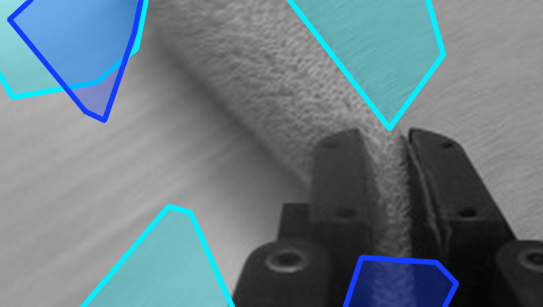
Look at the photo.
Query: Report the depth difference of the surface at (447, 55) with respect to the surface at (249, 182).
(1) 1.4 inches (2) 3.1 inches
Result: 1
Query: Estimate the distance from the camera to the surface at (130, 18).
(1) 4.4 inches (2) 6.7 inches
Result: 2
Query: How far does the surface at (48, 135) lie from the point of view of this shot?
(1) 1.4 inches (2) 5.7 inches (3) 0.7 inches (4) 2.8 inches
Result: 2
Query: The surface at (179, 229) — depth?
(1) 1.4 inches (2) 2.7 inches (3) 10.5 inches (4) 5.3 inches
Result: 4
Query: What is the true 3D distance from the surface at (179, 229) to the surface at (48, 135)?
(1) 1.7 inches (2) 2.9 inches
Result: 1
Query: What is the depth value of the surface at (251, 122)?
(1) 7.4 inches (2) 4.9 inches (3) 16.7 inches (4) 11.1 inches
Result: 2
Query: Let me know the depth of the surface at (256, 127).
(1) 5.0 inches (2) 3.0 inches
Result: 1
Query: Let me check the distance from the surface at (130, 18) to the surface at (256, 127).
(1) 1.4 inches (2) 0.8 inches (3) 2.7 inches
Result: 3
